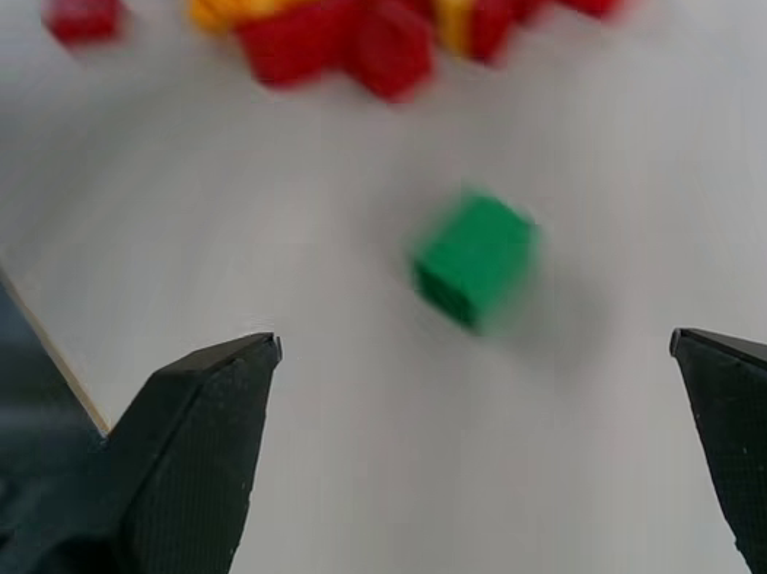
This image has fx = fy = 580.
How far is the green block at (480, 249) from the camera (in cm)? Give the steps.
Real size: about 4.5 cm
Edge pixels: (438, 307), (512, 208)
Size in pixels = sqrt((512 - 438)^2 + (307 - 208)^2) = 124 px
Depth = focal length * real size / size in pixels = 580 * 4.5 / 124 = 21.0 cm
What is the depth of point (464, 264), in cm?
19.6
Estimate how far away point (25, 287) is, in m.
0.24
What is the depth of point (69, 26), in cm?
28.1
